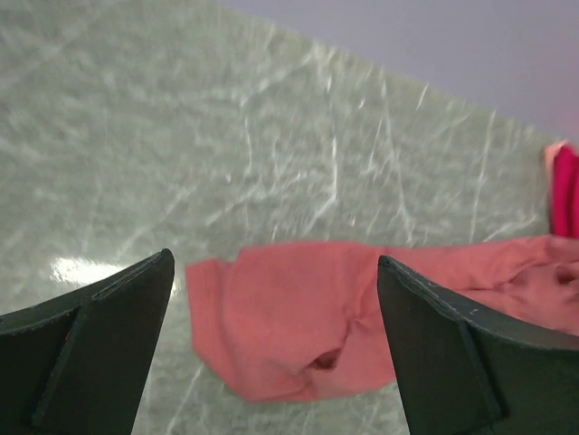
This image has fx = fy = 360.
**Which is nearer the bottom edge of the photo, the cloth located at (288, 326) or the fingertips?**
the cloth located at (288, 326)

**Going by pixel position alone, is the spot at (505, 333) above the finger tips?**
no

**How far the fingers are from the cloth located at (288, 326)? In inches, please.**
9.6

